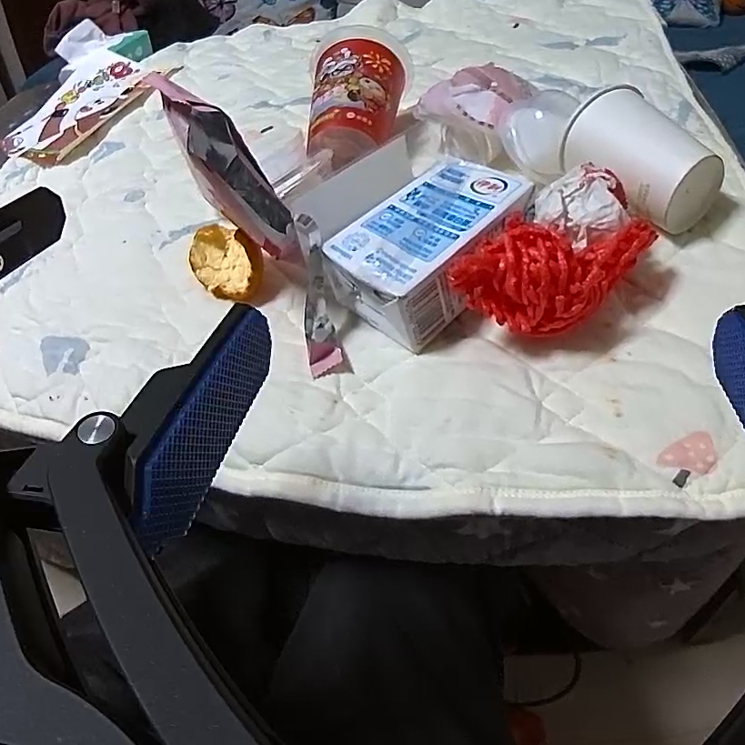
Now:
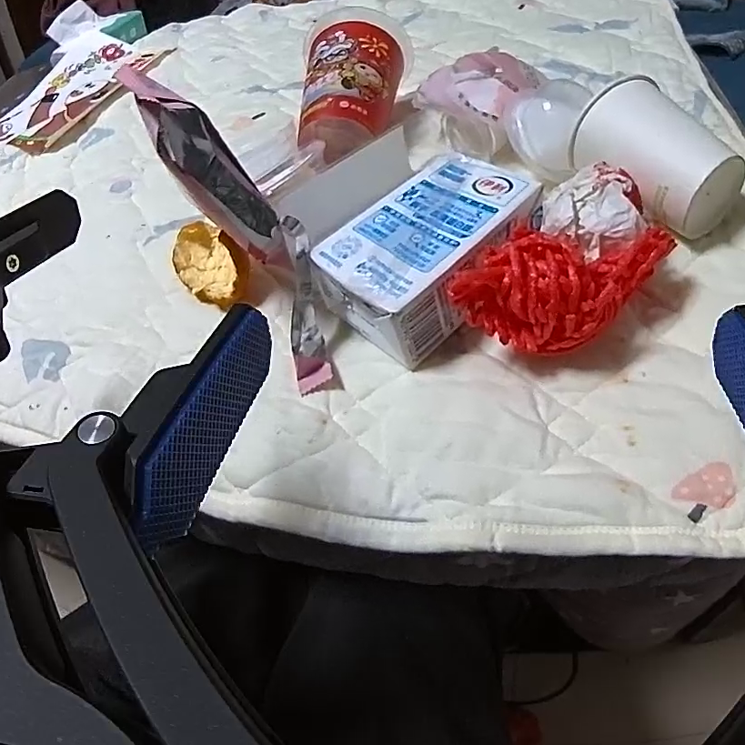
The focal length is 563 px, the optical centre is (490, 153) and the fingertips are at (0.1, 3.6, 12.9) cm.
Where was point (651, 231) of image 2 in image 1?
[634, 223]
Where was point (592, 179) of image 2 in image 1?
[579, 177]
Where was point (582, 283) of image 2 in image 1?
[570, 267]
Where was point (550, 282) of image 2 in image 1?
[541, 267]
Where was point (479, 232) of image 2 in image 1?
[477, 226]
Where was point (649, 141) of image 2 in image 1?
[633, 144]
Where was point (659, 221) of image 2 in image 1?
[642, 215]
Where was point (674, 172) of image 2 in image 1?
[656, 171]
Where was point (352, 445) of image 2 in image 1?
[360, 422]
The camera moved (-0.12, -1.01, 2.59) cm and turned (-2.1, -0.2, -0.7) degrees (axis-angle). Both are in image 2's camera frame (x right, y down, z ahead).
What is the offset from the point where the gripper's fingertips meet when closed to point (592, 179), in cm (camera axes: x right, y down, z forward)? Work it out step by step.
Same point in image 1: (579, 177)
Lens distortion: small
Corrected for the turn = (579, 177) rotated by (2.1, 0.2, 0.7) degrees = (581, 157)
Parallax in y = 157 - 179 = -22 px
Pixels from centre = 157 - 153 = 4 px
Depth = (focal length * move down - pixels from centre * move ahead) / parallax = (563 * (-1.01) - 4 * 2.59) / (-22) = (-568.63 - 10.36) / (-22) = -578.99 / (-22) = 26.3 cm
Right of the camera = (x - centre x) * depth / focal length = (592 - 490) * 26.3 / 563 = 4.8 cm
Down from the camera = (y - centre y) * depth / focal length = (179 - 153) * 26.3 / 563 = 1.2 cm
Offset = (right, down, depth) - fingertips = (4.8, 1.2, 26.3) - (0.1, 3.6, 12.9) = (4.7, -2.4, 13.4) cm
Between the fingers? no
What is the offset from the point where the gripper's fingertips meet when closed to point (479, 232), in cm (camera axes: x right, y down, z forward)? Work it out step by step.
Same point in image 1: (477, 226)
Lens distortion: small
Corrected for the turn = (477, 226) rotated by (2.1, 0.2, 0.7) degrees = (478, 205)
Parallax in y = 205 - 232 = -27 px
Pixels from centre = 205 - 153 = 52 px
Depth = (focal length * move down - pixels from centre * move ahead) / parallax = (563 * (-1.01) - 52 * 2.59) / (-27) = (-568.63 - 134.68) / (-27) = -703.31 / (-27) = 26.0 cm
Right of the camera = (x - centre x) * depth / focal length = (479 - 490) * 26.0 / 563 = -0.5 cm
Down from the camera = (y - centre y) * depth / focal length = (232 - 153) * 26.0 / 563 = 3.6 cm
Offset = (right, down, depth) - fingertips = (-0.5, 3.6, 26.0) - (0.1, 3.6, 12.9) = (-0.6, 0.0, 13.1) cm
Between the fingers? no
